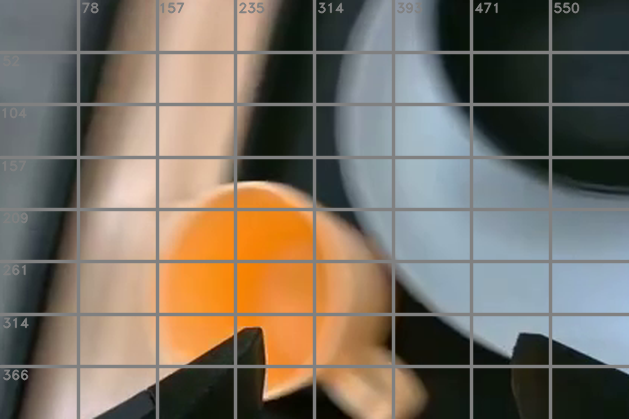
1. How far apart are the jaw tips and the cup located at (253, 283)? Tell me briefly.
15.5 centimetres in a straight line.
